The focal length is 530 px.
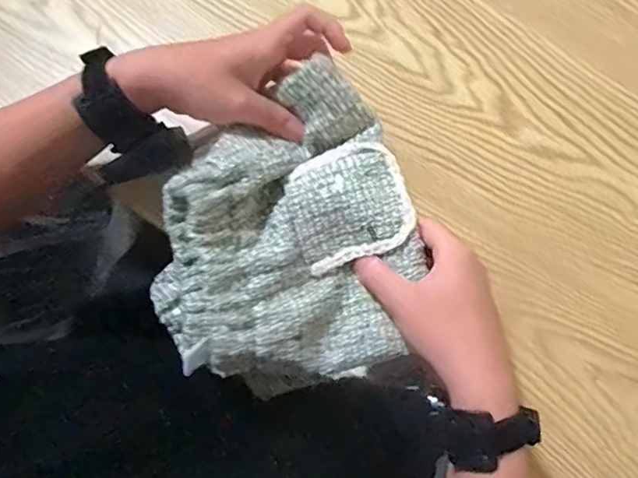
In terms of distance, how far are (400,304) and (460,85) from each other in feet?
0.825

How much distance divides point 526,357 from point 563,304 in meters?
0.057

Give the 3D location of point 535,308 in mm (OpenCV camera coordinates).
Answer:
(181, 59, 457)

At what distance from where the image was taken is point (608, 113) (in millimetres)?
511

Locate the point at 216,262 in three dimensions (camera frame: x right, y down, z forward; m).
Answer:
(-0.072, 0.016, 0.368)

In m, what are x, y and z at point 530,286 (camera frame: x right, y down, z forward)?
(0.178, 0.041, 0.461)

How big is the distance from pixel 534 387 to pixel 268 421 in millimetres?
223

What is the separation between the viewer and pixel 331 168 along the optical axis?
0.399 meters

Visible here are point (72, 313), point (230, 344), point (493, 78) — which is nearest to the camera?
point (230, 344)

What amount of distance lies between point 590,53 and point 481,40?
0.107 metres

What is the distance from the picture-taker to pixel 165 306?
40.3 centimetres

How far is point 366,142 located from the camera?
41.2cm

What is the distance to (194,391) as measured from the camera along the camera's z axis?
1.518 ft

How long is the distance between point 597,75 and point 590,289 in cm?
21.3

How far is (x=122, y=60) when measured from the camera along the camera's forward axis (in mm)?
379

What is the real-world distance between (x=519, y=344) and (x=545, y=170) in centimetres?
16.0

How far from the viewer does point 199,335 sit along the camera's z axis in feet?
1.246

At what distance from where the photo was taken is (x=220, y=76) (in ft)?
1.253

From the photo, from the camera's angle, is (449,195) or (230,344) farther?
(449,195)

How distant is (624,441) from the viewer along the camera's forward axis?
0.435 m

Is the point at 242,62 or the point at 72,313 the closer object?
the point at 242,62

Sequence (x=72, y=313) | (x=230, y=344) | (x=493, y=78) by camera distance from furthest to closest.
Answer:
(x=493, y=78) → (x=72, y=313) → (x=230, y=344)

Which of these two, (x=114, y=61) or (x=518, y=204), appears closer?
(x=114, y=61)
